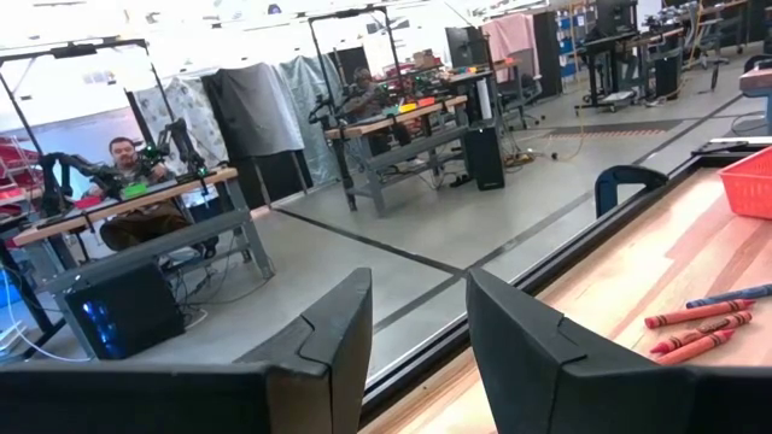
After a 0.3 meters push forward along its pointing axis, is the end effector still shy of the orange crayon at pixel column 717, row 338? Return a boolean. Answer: false
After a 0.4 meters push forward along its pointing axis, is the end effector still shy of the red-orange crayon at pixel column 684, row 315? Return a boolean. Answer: false
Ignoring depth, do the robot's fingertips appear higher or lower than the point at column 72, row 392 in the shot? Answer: higher
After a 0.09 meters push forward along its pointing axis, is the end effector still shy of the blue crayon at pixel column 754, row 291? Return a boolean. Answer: true
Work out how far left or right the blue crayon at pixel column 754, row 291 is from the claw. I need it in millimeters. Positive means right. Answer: 314
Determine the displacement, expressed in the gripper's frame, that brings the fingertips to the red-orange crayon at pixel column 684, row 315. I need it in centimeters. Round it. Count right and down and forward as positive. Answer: (25, 14, 19)
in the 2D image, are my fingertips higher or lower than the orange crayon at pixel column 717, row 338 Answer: higher
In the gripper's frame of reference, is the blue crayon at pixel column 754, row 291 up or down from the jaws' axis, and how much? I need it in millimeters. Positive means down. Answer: 121
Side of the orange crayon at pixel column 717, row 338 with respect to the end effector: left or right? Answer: right
